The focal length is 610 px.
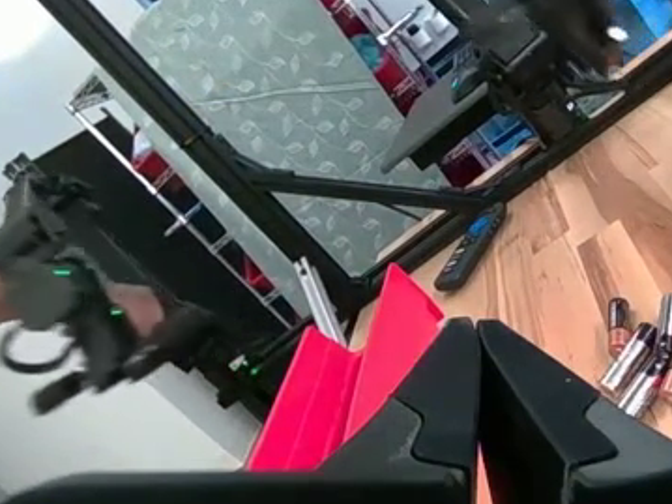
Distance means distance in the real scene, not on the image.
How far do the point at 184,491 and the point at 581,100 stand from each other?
0.787 m

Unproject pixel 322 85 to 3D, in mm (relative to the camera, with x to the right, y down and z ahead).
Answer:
(-39, -597, 2196)

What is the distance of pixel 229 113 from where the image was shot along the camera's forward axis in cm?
229.1

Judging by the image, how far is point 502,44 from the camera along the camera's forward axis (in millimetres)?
651

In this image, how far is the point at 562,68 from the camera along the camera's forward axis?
66.6 cm

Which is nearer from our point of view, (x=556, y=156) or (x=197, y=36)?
(x=556, y=156)

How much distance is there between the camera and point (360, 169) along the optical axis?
231.6cm

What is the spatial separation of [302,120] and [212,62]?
367 mm

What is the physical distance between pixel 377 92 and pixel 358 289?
4.688 ft

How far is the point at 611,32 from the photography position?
0.472 metres

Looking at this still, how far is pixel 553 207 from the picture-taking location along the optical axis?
62.7cm

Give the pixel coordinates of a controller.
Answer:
(60, 308)

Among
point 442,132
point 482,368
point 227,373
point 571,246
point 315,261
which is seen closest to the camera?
point 482,368

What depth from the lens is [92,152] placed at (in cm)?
218.1

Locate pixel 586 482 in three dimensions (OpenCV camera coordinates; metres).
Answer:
(0.023, 0.021, 0.054)

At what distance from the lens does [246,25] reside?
7.042 ft

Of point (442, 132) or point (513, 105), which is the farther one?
point (442, 132)

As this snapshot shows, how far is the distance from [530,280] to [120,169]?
195.3cm
